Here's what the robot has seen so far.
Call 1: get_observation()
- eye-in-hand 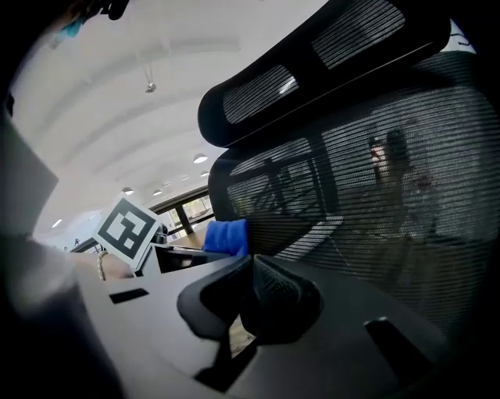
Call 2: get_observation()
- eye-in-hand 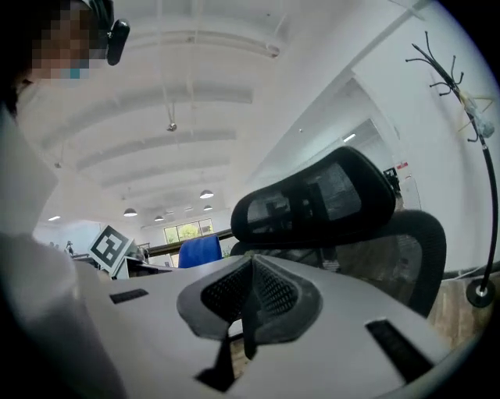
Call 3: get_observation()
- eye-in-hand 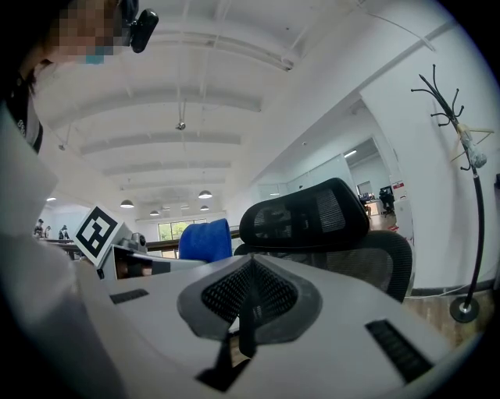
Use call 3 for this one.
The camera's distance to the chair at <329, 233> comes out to 0.25 m.
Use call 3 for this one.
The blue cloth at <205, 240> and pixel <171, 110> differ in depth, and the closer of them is the blue cloth at <205, 240>.
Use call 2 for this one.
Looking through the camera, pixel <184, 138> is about 2.95 m away.
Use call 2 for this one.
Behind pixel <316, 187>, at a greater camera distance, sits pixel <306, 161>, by 3.51 m.
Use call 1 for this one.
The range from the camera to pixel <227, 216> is 0.24 m.
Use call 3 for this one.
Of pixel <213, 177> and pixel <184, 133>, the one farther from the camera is pixel <213, 177>.
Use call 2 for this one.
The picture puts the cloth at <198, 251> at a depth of 0.19 m.
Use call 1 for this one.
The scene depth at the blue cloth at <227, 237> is 0.19 m.
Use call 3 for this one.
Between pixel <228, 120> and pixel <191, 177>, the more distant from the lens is pixel <191, 177>.
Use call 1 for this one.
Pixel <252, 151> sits 0.18 m from the camera.
